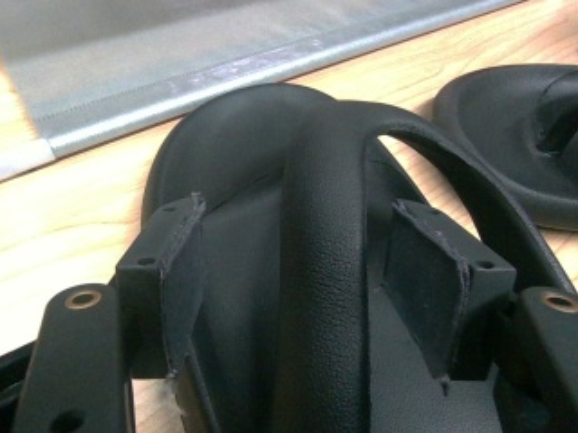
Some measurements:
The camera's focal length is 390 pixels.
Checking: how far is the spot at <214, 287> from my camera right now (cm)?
14.0 cm.
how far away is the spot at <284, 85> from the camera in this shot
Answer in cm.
21.0 cm.
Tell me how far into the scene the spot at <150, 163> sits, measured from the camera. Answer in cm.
18.2 cm.
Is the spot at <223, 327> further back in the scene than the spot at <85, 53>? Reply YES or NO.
NO.
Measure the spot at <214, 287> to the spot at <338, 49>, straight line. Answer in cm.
18.2 cm.
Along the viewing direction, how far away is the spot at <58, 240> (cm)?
15.2 cm.
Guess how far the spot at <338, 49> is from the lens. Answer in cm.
25.1 cm.
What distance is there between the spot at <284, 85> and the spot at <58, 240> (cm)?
13.4 cm.
